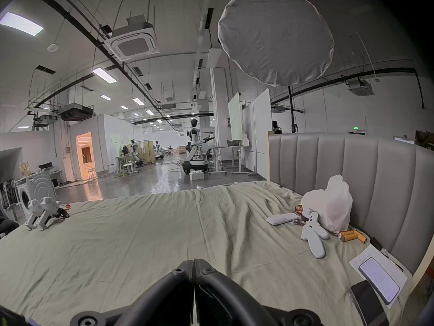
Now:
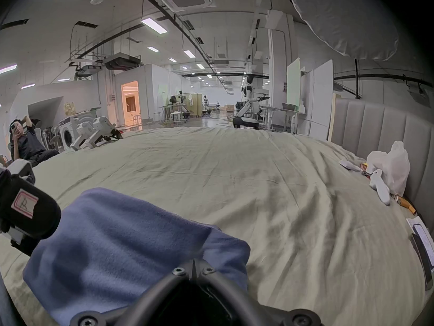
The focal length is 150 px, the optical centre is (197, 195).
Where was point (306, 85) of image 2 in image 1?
[247, 117]
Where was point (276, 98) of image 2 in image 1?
[222, 134]
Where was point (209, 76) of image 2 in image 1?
[159, 121]
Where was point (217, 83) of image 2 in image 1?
[167, 127]
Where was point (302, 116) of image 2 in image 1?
[247, 148]
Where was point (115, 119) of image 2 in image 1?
[71, 173]
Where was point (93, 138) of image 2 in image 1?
[42, 218]
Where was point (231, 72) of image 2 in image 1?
[179, 115]
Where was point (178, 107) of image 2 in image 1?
[130, 157]
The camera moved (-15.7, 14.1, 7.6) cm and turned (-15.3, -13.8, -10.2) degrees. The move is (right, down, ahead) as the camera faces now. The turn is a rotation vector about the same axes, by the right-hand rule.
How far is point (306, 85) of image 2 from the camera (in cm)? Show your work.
Same point in image 1: (247, 117)
Lens distortion: too large to triangulate
Depth by eye ≈ 227.1 cm
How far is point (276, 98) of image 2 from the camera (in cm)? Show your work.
Same point in image 1: (222, 134)
Lens distortion: too large to triangulate
Depth by eye ≈ 402.0 cm
